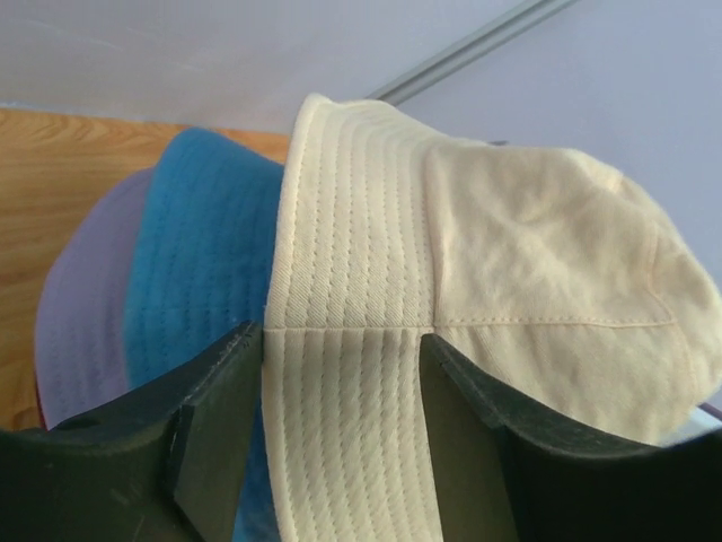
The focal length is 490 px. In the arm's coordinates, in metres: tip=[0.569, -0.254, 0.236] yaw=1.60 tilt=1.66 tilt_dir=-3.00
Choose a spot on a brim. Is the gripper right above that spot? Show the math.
Brim: pixel (342, 340)
Spot straight below the gripper: (340, 336)
Offset right in the picture ≈ -0.005 m
Offset up in the picture ≈ -0.007 m
Picture right, in the arm's axes = (cos(yaw), sin(yaw)) = (cos(1.60), sin(1.60)) = (-0.029, 1.000)
Picture up, in the arm's axes = (-sin(yaw), cos(yaw)) = (-1.000, -0.029)
Move = offset right * picture right + offset up * picture up = -0.005 * (-0.029, 1.000) + (-0.007) * (-1.000, -0.029) = (0.007, -0.005) m
Target = tip + move = (0.569, -0.254) + (0.007, -0.005) = (0.576, -0.259) m
Length of the move = sqrt(0.007^2 + (-0.005)^2) = 0.009 m
Lined up (within 0.02 m)? 0.009 < 0.02, so yes
